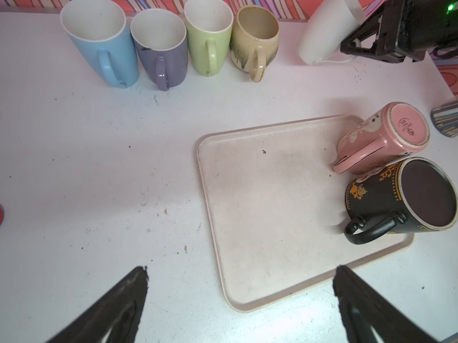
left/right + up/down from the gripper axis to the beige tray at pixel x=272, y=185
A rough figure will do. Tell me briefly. It's 62 mm to the right and 97 mm down.
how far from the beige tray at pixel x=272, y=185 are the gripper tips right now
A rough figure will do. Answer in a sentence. The Euclidean distance from the gripper fingertips to the beige tray at pixel x=272, y=185 is 268 mm.
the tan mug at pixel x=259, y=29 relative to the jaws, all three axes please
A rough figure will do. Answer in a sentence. The end effector reaches the tan mug at pixel x=259, y=29 with its fingertips after moving 44 mm to the right, 149 mm up and 407 mm forward.
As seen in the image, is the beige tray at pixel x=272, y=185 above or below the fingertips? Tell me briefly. The beige tray at pixel x=272, y=185 appears above the fingertips in the image.
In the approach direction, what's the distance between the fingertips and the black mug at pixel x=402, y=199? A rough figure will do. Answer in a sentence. Only counting the approach direction, the black mug at pixel x=402, y=199 is forward of the fingertip plane by 157 mm.
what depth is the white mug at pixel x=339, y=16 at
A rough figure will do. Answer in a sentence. Measured from the camera, the white mug at pixel x=339, y=16 is 311 mm away.
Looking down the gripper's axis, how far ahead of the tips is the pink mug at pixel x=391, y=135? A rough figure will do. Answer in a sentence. Counting only the direction the gripper points, the pink mug at pixel x=391, y=135 is ahead of the jaw tips by 222 mm.
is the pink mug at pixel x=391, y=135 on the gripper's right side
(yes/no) yes
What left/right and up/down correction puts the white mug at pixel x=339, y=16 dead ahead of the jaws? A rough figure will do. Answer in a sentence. The end effector points straight at the white mug at pixel x=339, y=16 after shifting 165 mm to the right and 155 mm up.
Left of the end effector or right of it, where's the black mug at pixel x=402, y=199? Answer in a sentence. Measured against the claw, the black mug at pixel x=402, y=199 lies right.
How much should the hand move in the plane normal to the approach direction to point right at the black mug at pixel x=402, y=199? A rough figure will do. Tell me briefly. Move 227 mm to the right and 67 mm down.
